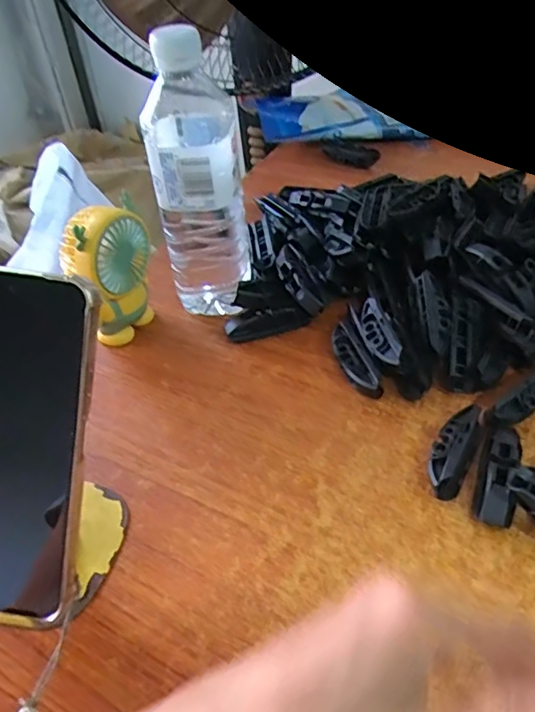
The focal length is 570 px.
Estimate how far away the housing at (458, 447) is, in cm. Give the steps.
Endpoints: (476, 404), (436, 496)
Actual span ≈ 6.3 cm
Span in the image = √((476 - 436)² + (496 - 404)²) = 100 px
Depth = focal length × actual span / span in the image = 570 × 6.3 / 100 = 35.9 cm
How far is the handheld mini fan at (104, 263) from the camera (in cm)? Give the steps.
Endpoints: (103, 206), (110, 346)
Actual span ≈ 11.0 cm
Span in the image = √((110 - 103)² + (346 - 206)²) = 140 px
Depth = focal length × actual span / span in the image = 570 × 11.0 / 140 = 44.8 cm
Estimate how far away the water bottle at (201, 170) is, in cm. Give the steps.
Endpoints: (166, 25), (229, 316)
Actual span ≈ 22.9 cm
Span in the image = √((229 - 166)² + (316 - 25)²) = 298 px
Depth = focal length × actual span / span in the image = 570 × 22.9 / 298 = 43.8 cm
